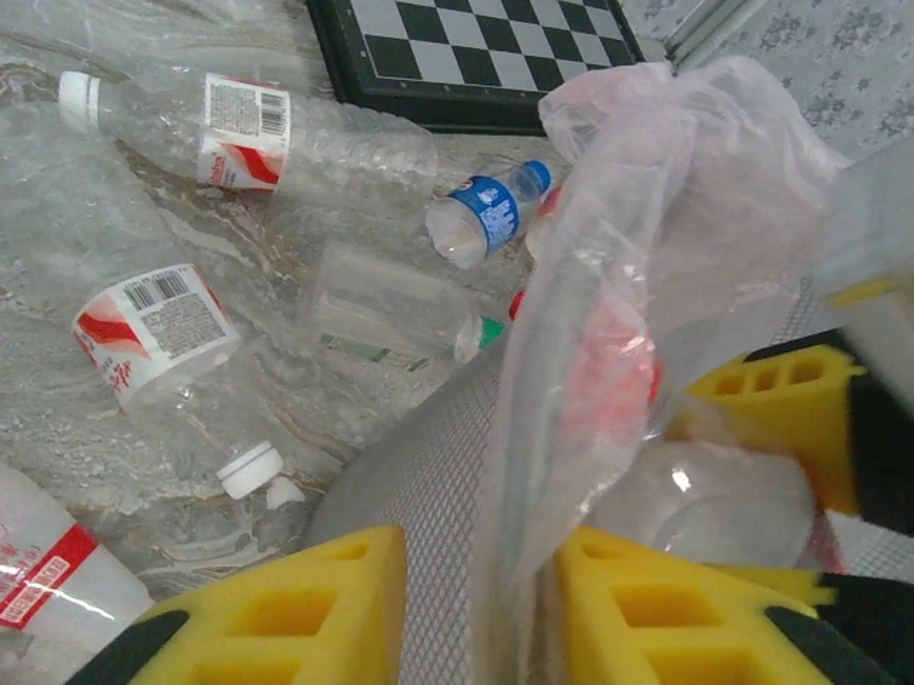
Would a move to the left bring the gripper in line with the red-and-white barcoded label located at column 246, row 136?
Yes.
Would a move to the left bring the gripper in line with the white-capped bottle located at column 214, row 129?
Yes.
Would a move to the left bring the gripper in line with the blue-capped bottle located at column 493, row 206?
No.
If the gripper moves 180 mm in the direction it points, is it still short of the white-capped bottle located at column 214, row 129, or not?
Yes.
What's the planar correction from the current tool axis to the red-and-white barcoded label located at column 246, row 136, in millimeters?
134 mm left, 40 mm up.
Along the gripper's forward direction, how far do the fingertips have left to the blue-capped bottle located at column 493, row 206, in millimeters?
Roughly 339 mm.
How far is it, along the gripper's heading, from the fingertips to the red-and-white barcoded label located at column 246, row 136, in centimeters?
Roughly 28.2 cm.
